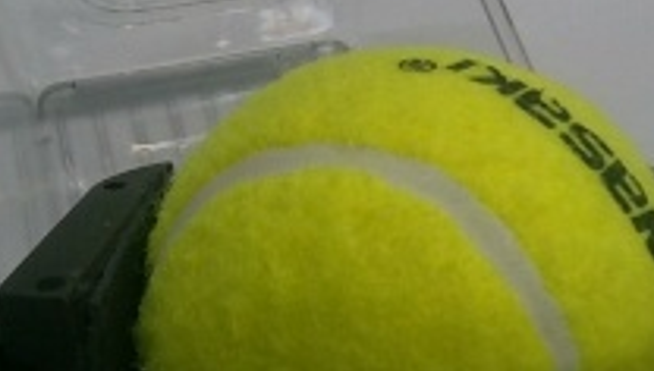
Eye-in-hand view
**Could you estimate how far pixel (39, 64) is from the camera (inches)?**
around 7.3 inches

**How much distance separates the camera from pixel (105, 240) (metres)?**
around 0.076 metres

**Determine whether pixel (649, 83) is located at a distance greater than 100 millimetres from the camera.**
yes

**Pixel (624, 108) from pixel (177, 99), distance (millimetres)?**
around 144 millimetres

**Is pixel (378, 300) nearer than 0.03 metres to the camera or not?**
no

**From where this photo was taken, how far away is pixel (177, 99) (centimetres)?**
around 19.8 centimetres

